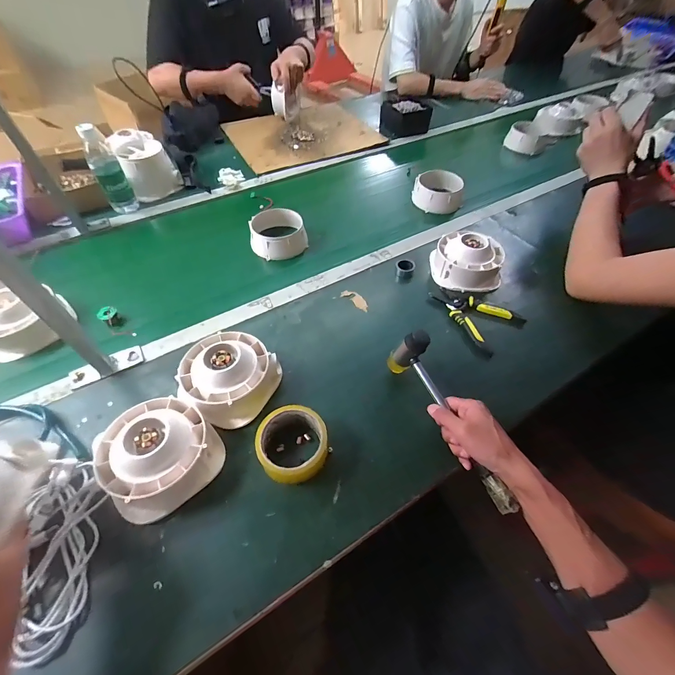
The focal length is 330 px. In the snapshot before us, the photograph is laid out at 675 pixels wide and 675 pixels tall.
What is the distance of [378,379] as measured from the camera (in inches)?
21.22

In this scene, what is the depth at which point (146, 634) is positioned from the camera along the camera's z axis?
13.66 inches

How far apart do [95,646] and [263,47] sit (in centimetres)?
155.0

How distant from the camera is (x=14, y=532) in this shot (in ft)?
1.023

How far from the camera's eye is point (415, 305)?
0.633m

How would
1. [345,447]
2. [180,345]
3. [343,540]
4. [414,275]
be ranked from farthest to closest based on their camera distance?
[414,275]
[180,345]
[345,447]
[343,540]

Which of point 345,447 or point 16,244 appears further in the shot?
point 16,244

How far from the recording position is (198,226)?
95.2 centimetres

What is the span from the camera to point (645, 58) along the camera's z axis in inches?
50.96

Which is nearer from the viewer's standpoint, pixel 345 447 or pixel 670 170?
pixel 345 447

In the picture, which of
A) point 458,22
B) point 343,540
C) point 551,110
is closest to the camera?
point 343,540

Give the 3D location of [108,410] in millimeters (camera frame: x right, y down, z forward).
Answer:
(-344, 109, 500)

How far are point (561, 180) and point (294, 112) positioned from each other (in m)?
0.847

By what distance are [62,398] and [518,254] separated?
0.873 meters

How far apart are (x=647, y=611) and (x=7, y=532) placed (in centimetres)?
60.2

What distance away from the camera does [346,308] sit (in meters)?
0.630

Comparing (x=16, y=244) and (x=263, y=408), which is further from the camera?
(x=16, y=244)

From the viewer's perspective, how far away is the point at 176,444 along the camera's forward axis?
409mm

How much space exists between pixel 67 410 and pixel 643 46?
87.49 inches

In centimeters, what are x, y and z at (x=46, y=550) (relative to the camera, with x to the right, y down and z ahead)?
(-33.8, 24.8, 38.7)

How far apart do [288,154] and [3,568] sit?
1.023 metres

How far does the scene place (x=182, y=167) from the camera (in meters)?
0.927

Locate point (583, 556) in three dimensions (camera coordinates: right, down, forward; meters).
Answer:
(0.255, 0.227, 0.344)
